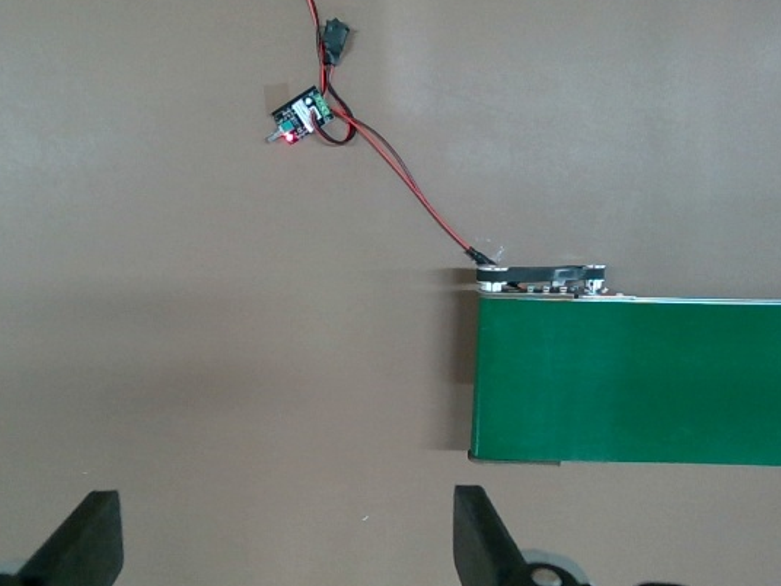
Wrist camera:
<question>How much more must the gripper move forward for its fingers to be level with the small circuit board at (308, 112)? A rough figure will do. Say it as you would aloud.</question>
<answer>Fifteen inches</answer>
